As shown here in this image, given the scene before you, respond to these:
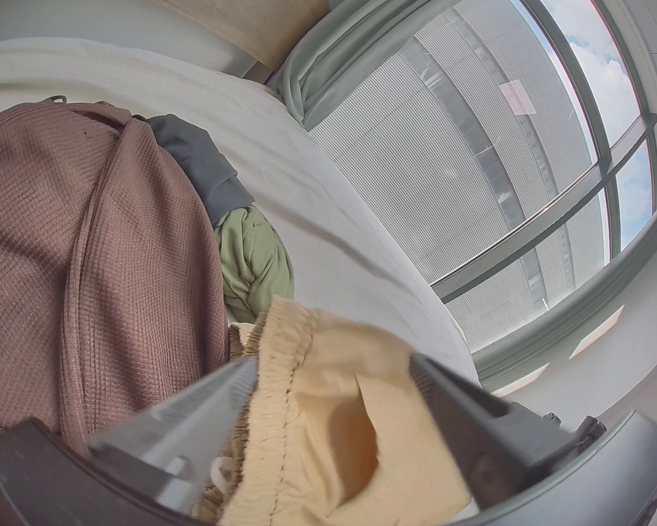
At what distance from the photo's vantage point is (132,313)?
0.084 metres

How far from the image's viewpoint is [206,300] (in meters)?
0.139

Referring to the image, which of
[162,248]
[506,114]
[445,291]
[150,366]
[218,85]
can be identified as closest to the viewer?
[150,366]

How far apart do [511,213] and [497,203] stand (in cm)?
14.0

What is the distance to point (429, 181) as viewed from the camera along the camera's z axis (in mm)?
1083

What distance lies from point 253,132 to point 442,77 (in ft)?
3.536

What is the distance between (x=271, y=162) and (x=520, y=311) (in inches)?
75.07

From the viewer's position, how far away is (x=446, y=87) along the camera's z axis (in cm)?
82.4

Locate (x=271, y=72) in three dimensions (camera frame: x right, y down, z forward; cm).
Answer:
(-25.5, -84.4, 74.5)

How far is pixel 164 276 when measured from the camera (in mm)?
121

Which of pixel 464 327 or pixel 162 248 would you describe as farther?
pixel 464 327

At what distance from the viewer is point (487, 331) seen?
1429 millimetres

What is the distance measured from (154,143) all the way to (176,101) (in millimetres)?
233

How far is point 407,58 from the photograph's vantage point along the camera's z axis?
78.7 cm

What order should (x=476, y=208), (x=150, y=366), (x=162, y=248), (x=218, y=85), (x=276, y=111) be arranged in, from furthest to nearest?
1. (x=476, y=208)
2. (x=276, y=111)
3. (x=218, y=85)
4. (x=162, y=248)
5. (x=150, y=366)

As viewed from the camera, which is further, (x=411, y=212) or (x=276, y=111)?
(x=411, y=212)

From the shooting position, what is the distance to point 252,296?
0.625ft

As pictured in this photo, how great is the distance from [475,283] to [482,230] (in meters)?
0.338

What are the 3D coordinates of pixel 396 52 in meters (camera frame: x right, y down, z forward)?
(0.316, -0.948, 0.699)

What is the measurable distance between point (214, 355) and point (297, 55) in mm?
1047

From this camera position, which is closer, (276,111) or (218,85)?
(218,85)

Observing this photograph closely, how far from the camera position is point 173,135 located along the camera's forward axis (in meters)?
0.155

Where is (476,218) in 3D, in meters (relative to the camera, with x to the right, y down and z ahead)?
(0.906, -0.261, 1.158)
